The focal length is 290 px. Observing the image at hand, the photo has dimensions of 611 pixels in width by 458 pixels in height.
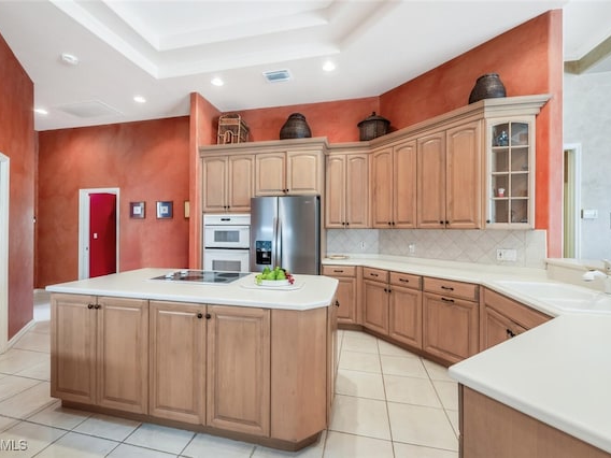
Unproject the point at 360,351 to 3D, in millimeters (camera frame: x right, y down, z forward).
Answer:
(593, 1321, 3163)

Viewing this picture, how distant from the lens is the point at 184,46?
3143 millimetres

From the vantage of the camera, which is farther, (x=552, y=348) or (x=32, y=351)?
(x=32, y=351)

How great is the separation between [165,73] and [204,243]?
2165 millimetres

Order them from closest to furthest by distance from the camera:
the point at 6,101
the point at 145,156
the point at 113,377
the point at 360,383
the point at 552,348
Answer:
1. the point at 552,348
2. the point at 113,377
3. the point at 360,383
4. the point at 6,101
5. the point at 145,156

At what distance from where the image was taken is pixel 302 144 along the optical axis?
379cm

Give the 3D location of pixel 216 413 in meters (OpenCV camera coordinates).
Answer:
(-0.54, 1.12, 1.75)

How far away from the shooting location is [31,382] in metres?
2.41

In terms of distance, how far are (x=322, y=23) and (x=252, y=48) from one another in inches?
32.9

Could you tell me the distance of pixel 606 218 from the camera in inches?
133

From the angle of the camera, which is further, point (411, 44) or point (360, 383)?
point (411, 44)

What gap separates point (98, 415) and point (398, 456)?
2003 mm

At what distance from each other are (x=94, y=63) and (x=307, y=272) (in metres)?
3.40

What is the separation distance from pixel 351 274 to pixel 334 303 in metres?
1.71

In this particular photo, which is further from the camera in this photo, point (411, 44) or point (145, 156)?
point (145, 156)

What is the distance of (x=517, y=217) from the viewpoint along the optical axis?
2707mm

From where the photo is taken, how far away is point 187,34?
10.2ft

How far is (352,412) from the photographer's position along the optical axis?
6.91 ft

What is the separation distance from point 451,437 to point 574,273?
61.3 inches

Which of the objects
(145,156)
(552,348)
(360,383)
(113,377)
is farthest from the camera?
(145,156)

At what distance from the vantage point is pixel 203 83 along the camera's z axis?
3.68 m

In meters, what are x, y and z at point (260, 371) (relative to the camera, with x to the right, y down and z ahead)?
(-0.26, 0.83, 1.68)

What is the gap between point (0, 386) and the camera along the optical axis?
7.64 ft
